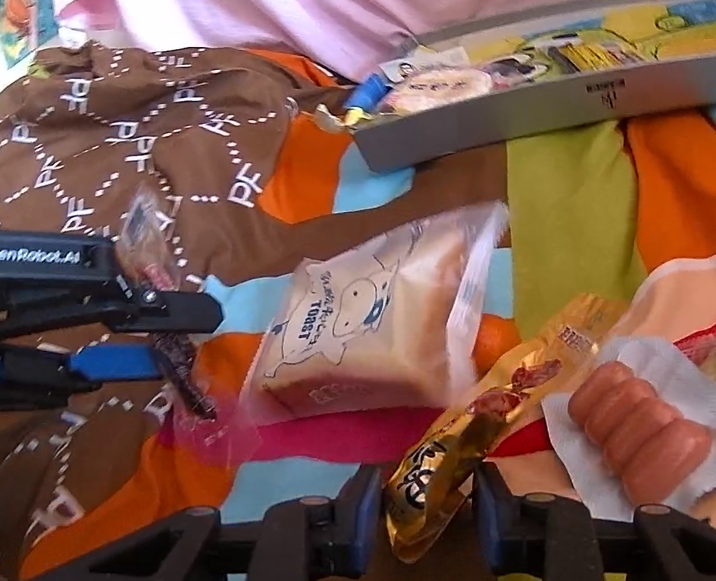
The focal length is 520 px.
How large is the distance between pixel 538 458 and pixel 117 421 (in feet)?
0.68

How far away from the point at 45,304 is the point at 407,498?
137mm

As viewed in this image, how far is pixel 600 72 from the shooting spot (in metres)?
0.27

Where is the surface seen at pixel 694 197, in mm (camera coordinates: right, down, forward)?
(172, -54, 233)

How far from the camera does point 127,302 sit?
18.6 cm

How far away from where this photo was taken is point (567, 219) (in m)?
0.27

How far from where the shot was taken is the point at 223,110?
0.43 meters

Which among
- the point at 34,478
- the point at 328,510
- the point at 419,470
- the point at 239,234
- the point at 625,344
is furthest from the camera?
the point at 239,234

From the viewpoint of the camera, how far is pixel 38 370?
0.701ft

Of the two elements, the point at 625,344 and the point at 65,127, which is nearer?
the point at 625,344

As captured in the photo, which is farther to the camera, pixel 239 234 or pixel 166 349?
pixel 239 234

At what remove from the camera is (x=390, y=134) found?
0.33 metres

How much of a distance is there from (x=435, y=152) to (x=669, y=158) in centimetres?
14.7

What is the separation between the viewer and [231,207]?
377mm

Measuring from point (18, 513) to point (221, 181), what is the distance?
26.4 cm

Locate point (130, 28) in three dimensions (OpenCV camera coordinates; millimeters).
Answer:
(-285, -323, 549)

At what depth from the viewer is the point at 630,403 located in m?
0.17

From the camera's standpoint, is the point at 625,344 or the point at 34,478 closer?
the point at 625,344

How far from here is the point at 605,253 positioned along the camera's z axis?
248 millimetres

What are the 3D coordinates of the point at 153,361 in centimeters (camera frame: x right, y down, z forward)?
(-10.0, 3.2, 24.2)

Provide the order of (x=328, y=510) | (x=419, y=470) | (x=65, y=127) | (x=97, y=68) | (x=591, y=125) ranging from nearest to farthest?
(x=328, y=510), (x=419, y=470), (x=591, y=125), (x=65, y=127), (x=97, y=68)

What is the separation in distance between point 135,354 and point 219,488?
0.08 meters

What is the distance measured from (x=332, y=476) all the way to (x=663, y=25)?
0.48 metres
